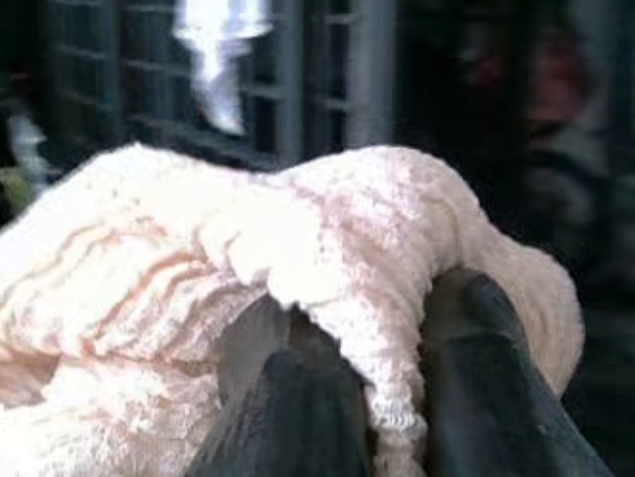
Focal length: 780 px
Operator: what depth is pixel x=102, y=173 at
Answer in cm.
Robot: About 11 cm.
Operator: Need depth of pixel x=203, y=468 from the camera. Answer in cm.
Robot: About 6 cm.
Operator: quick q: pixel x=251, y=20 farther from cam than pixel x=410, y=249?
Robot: Yep.
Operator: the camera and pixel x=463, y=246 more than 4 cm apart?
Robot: Yep.
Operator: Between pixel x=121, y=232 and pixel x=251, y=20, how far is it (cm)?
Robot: About 120 cm.
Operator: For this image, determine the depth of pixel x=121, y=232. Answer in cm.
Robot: About 10 cm.
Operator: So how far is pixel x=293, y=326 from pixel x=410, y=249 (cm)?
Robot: About 2 cm.
